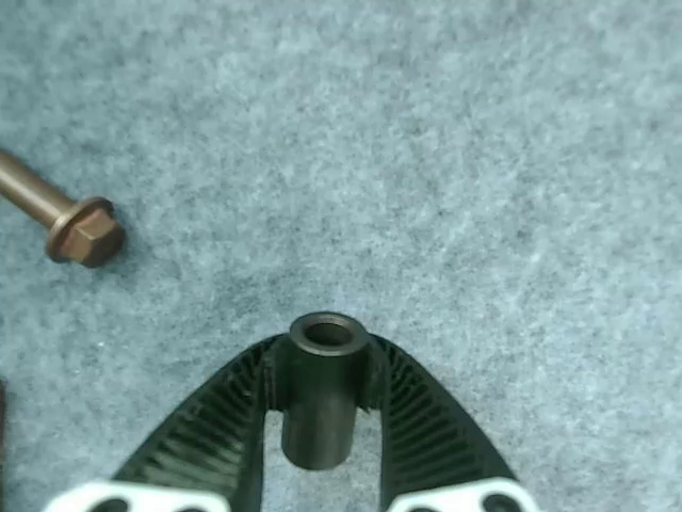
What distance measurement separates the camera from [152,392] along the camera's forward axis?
143 millimetres

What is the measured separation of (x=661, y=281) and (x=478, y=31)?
0.082 metres

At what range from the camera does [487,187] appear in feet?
0.417

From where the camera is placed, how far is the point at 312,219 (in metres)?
0.131

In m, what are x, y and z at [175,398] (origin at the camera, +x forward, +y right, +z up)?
(0.143, -0.053, -0.042)

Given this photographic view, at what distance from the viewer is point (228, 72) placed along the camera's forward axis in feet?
0.405

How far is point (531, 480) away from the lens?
145 mm

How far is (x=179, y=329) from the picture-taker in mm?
138

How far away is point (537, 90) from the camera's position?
122mm

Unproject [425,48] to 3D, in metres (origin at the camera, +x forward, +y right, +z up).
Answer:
(0.120, 0.018, 0.052)

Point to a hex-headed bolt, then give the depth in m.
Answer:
(79, 228), 0.121 m

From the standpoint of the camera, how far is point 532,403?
140mm

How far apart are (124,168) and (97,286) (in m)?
0.035

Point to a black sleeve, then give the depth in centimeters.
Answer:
(320,427), 11.4 centimeters

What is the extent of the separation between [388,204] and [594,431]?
9.0cm

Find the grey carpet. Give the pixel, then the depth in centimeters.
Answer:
[480, 161], 12.6 centimeters

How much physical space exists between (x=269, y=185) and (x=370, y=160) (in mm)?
28
